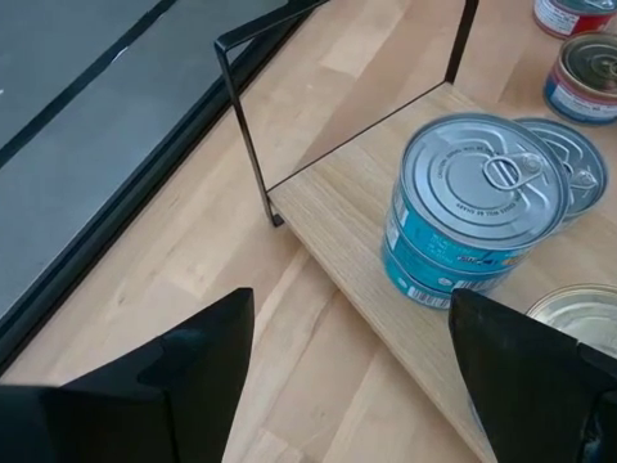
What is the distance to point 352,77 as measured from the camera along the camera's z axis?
44.7 cm

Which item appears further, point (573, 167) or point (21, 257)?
point (21, 257)

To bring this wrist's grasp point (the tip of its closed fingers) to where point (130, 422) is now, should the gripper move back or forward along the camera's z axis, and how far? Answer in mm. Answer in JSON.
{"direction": "back", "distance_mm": 61}

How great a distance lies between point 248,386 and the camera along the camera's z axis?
1.006 ft

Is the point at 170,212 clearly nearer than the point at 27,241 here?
Yes

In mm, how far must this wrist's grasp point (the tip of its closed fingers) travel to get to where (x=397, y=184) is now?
133

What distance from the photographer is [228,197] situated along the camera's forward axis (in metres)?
0.386

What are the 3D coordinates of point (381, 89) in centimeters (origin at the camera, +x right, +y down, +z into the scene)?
(7.6, -14.9, 43.6)

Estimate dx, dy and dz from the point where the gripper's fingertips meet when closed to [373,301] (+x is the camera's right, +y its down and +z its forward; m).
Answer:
(0.033, 0.028, 0.177)

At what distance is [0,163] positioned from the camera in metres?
1.632

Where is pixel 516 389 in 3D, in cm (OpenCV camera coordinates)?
(3.9, 2.9, 7.6)

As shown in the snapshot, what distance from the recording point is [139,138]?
1.646m

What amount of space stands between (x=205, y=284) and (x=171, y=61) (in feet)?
5.798

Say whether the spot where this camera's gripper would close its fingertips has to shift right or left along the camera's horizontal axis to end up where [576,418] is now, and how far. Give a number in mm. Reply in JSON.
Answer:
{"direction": "right", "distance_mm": 28}

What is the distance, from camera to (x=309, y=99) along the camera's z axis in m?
0.436

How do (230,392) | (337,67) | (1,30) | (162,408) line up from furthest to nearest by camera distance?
(1,30), (337,67), (230,392), (162,408)

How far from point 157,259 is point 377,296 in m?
0.194

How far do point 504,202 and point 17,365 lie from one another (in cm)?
36.8

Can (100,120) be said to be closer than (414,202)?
No

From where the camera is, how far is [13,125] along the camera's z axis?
5.660ft

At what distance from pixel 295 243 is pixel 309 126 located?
13.1 centimetres

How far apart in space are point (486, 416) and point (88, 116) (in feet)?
6.413

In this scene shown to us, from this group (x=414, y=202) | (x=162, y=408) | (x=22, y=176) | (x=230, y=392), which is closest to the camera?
(x=162, y=408)

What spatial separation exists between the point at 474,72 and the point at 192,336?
1.497 ft

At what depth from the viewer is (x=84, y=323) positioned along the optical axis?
33.8 centimetres

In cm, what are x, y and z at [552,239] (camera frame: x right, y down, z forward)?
(17.7, 0.6, 29.7)

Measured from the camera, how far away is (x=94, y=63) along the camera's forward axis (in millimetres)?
1862
